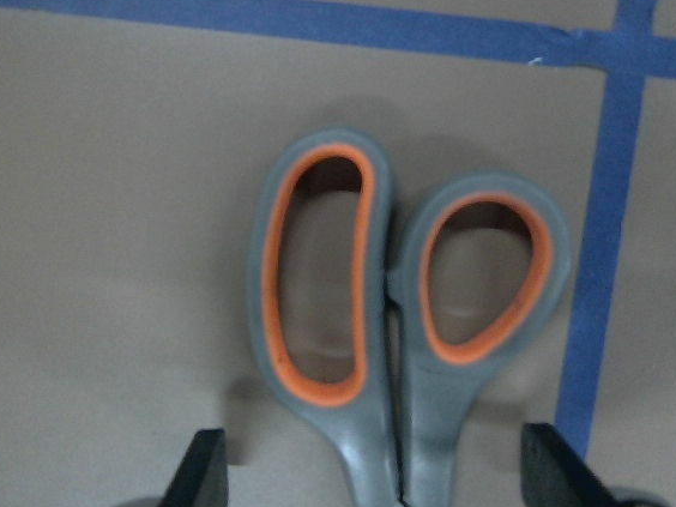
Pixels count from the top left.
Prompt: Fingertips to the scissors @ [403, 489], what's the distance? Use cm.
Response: ~1.9 cm

